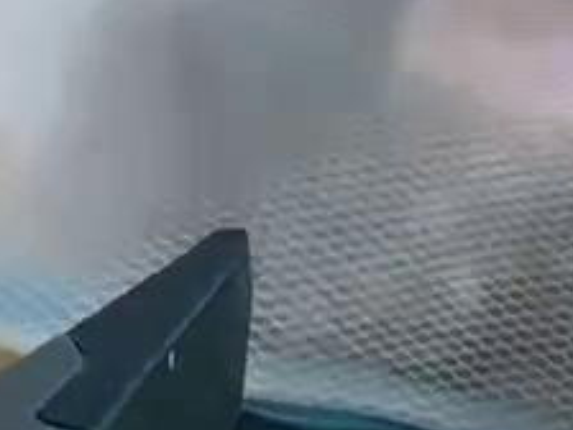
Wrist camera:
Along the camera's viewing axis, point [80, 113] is 0.24 m out.
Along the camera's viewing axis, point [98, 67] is 0.25 m out.
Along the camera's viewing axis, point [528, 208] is 0.22 m out.
